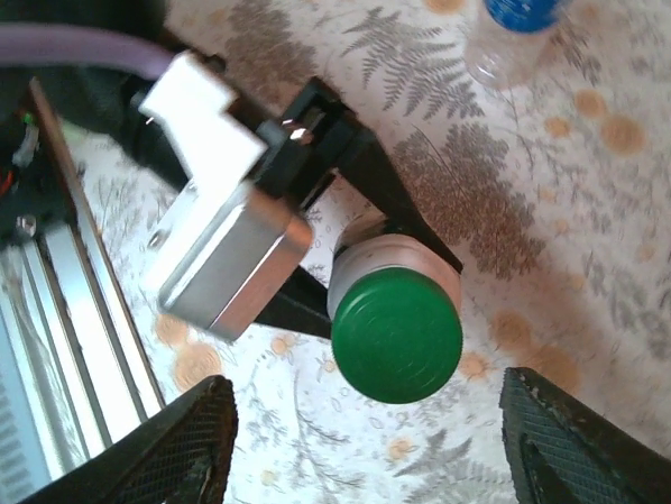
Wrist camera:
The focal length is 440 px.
Moving the white bottle at [522, 6] away from the photo's centre by pulling: which side is the puller on, right or left? Return JSON.
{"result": "right"}

To drag the white bottle at [522, 6] toward the centre of the photo, which way should it be pulled, right or left? Return JSON.
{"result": "left"}

Suppose scene points in front of the lens get negative z values. Which object's z is the maximum of the two, the white bottle at [522, 6] or the green cap at [397, 326]? Return JSON.
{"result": "the green cap"}

Scanning this photo from top to bottom, which of the green cap at [397, 326] or the white bottle at [522, 6] do you reach last? Return JSON.
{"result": "the green cap"}

If a horizontal line sweeps down the photo from its top edge, which would it touch first, the white bottle at [522, 6] or the green cap at [397, 326]? Return JSON.
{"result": "the white bottle"}

